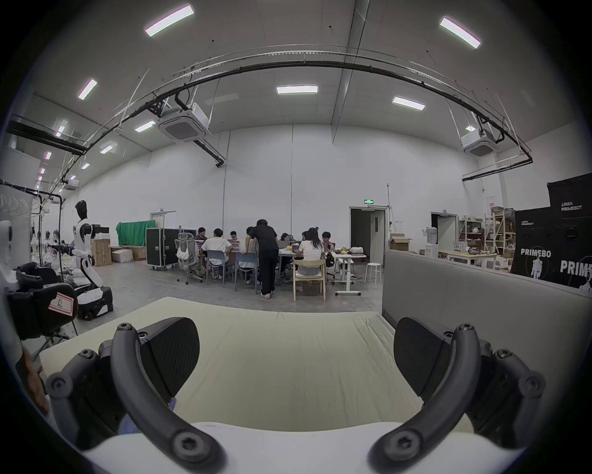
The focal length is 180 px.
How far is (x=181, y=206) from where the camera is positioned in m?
6.197

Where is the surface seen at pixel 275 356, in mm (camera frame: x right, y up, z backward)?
(-102, -606, -759)

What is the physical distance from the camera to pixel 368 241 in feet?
22.126

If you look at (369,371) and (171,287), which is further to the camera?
(171,287)

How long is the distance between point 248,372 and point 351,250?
2887 millimetres

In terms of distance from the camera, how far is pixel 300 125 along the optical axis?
5997 millimetres

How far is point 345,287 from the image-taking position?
11.865 ft

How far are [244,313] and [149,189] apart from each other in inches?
344.10

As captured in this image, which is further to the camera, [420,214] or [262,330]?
[420,214]

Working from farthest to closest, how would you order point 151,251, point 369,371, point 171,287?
point 151,251
point 171,287
point 369,371

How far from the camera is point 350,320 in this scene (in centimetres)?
116.1

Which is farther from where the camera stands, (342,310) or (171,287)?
(171,287)

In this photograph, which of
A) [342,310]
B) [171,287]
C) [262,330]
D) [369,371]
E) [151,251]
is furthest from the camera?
[151,251]

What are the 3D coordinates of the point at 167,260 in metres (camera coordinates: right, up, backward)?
(-3.944, -0.723, -4.444)

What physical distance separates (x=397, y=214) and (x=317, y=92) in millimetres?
5076

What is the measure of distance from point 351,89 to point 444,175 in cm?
560.5

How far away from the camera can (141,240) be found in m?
6.007

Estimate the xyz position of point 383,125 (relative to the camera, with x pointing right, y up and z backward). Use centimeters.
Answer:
(347.9, 442.9, -547.7)

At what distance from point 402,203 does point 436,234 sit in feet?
8.470

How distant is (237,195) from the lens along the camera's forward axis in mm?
6102

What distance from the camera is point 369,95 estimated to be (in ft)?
13.048

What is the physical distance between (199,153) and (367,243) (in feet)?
26.003

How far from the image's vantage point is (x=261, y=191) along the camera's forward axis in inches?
238.95
